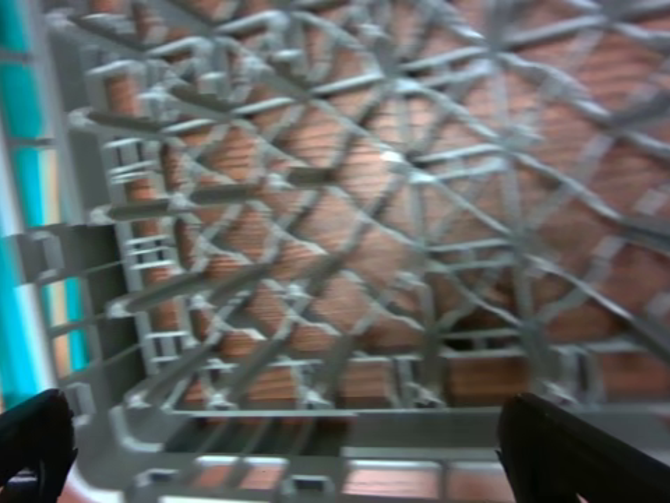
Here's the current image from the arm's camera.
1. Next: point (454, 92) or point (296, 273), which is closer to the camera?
Closer: point (454, 92)
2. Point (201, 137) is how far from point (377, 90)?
Somewhere around 12.4 cm.
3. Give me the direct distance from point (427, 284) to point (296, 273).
Roughly 8.6 cm.
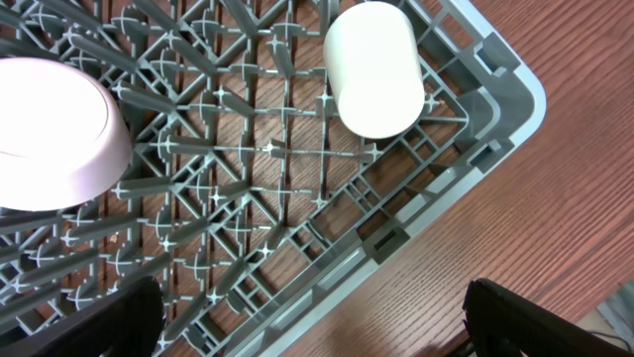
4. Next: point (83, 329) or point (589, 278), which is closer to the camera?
Closer: point (83, 329)
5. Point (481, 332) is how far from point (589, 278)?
Somewhere around 34.2 cm.
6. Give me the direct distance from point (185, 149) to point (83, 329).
Roughly 20.6 cm.
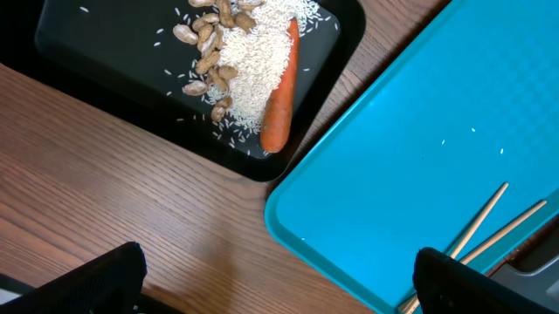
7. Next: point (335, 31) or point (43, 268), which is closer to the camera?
Closer: point (335, 31)
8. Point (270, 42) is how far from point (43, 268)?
Somewhere around 36.7 cm.
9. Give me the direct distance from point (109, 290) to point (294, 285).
Roughly 33.5 cm.
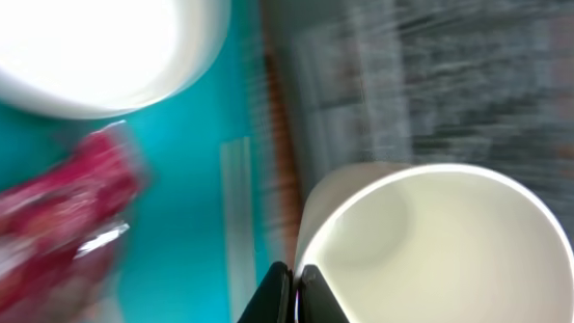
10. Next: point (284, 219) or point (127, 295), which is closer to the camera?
Closer: point (127, 295)
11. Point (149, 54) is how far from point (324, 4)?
Somewhere around 10.6 cm.
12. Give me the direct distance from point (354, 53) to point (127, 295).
Roughly 20.7 cm.
